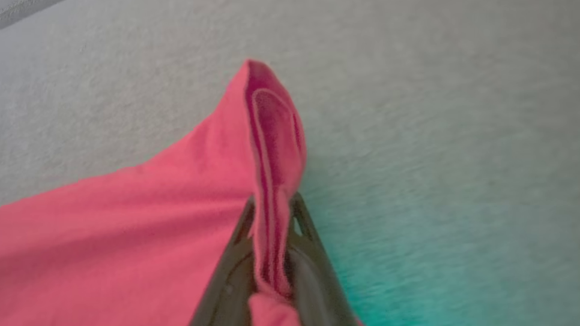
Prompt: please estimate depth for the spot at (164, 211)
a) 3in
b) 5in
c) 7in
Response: b) 5in

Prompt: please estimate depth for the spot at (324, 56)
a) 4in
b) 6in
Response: b) 6in

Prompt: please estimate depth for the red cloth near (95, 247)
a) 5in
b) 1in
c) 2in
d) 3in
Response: a) 5in

